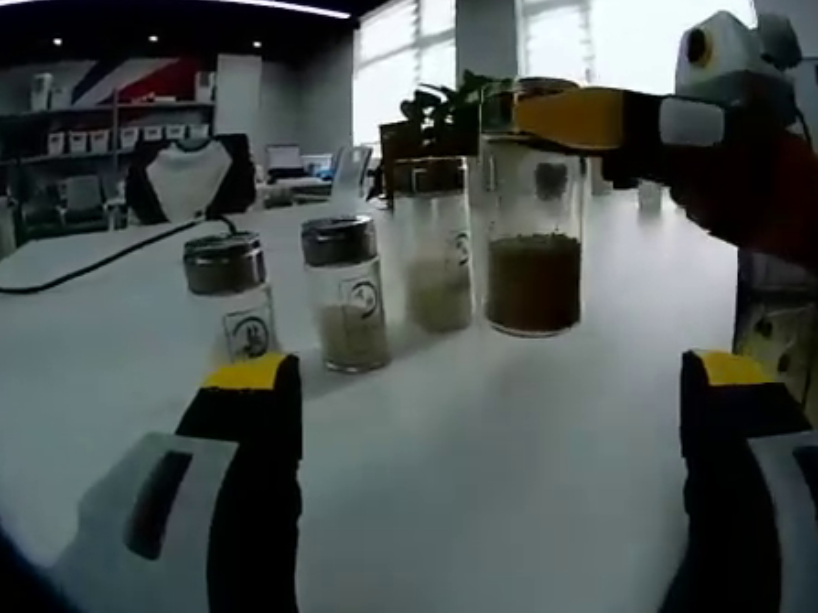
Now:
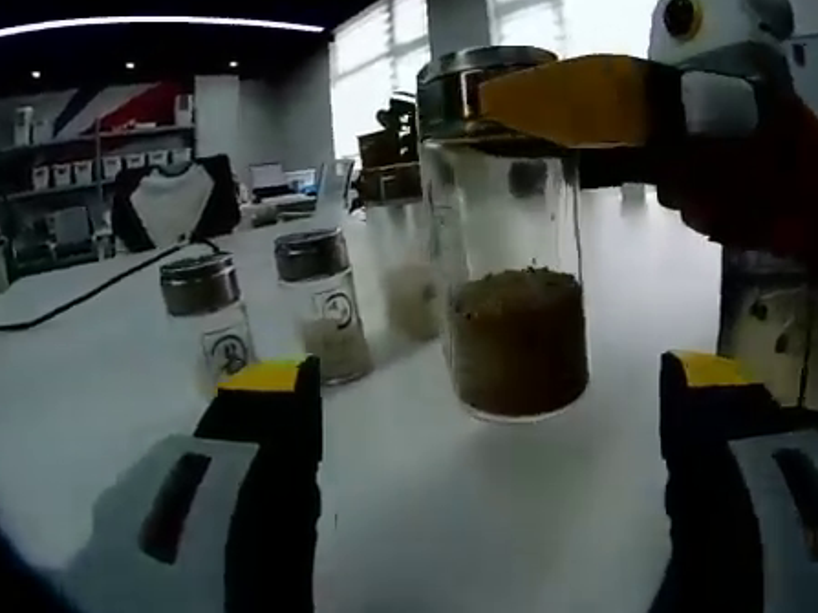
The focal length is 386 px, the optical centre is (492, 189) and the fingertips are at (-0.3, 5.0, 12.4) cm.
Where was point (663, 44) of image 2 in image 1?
[685, 65]
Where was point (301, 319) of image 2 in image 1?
[321, 305]
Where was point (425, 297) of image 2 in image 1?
[452, 289]
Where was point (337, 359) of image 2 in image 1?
[359, 348]
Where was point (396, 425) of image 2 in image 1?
[416, 417]
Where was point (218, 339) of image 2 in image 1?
[241, 320]
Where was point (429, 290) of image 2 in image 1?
[457, 282]
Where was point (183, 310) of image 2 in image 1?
[206, 289]
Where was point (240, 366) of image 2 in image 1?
[259, 351]
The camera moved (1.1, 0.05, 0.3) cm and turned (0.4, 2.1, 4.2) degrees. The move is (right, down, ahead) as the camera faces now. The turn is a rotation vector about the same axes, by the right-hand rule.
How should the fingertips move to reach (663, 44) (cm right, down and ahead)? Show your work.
Match in image 1: (685, 65)
Lens distortion: too large to triangulate
Depth ≈ 18.0 cm
Right of the camera ≈ 9.1 cm
Down from the camera ≈ -7.7 cm
Offset = (right, down, depth) − fingertips = (9.1, -7.7, 18.0) − (-0.3, 5.0, 12.4) = (9.4, -12.7, 5.6) cm
Between the fingers? no
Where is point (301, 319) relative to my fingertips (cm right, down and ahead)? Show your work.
Match in image 1: (321, 305)
Lens distortion: too large to triangulate
Depth ≈ 19.3 cm
Right of the camera ≈ -11.0 cm
Down from the camera ≈ 7.4 cm
Offset = (right, down, depth) − fingertips = (-11.0, 7.4, 19.3) − (-0.3, 5.0, 12.4) = (-10.7, 2.4, 6.9) cm
Between the fingers? no
